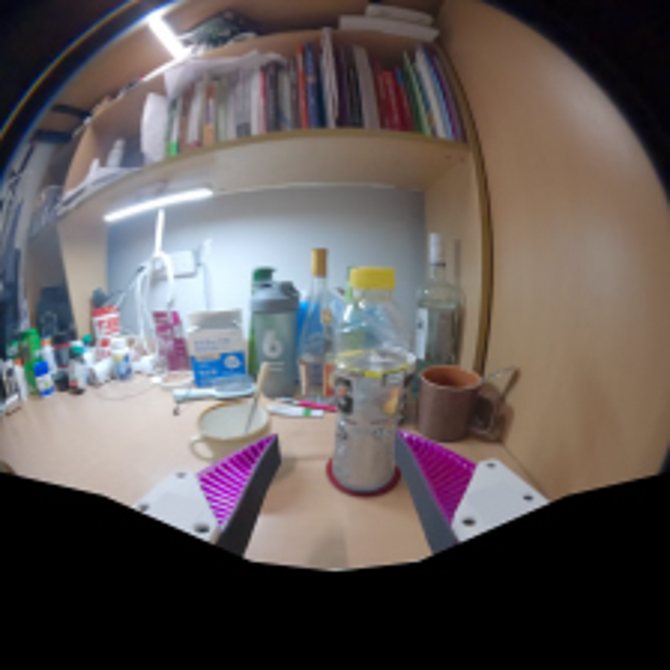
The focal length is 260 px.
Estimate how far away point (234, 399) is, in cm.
48.1
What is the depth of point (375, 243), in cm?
70.4
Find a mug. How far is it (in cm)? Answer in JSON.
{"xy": [450, 402], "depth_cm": 32.4}
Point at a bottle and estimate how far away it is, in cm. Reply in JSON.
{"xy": [369, 384], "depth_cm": 21.2}
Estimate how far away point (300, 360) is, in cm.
47.9
